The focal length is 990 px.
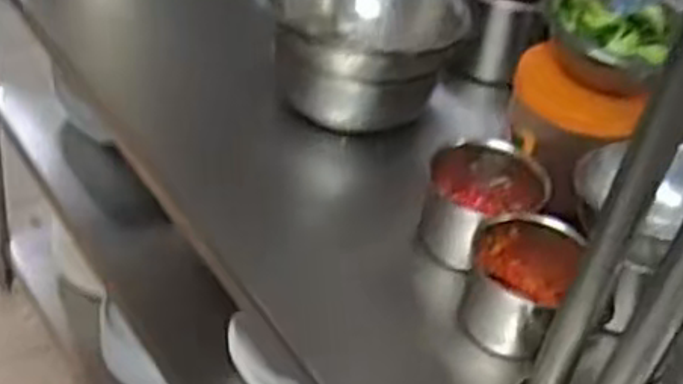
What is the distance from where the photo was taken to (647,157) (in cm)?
66.1

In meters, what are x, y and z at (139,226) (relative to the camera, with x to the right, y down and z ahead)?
(-0.293, 0.050, 1.439)

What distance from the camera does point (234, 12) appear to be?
4.923 feet

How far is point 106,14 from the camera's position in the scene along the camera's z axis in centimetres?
150.8

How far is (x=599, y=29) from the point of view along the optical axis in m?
1.034

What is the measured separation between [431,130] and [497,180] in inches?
7.34

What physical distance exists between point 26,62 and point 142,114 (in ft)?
0.844

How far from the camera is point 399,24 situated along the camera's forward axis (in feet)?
3.814

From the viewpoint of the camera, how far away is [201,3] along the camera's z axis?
1.507 metres

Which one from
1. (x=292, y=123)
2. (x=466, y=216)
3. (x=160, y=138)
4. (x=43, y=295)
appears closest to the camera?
(x=466, y=216)

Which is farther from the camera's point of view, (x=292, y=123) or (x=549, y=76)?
(x=292, y=123)

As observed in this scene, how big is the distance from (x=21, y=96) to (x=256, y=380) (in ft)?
2.286

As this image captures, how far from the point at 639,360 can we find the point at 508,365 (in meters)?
0.181

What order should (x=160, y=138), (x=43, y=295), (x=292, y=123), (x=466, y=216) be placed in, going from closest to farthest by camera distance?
(x=466, y=216) → (x=292, y=123) → (x=160, y=138) → (x=43, y=295)

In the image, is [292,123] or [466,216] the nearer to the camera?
[466,216]

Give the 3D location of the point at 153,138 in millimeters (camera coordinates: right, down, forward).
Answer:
(-282, -80, 1493)

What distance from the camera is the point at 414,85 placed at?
1133 mm

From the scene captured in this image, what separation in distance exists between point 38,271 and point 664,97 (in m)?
1.440

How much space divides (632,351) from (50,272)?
1.310 metres

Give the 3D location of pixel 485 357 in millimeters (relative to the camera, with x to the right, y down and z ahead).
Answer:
(138, 158, 941)

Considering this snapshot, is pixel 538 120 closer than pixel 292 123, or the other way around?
pixel 538 120

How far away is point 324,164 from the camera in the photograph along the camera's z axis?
1.149 m

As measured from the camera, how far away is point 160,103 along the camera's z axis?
4.935 ft
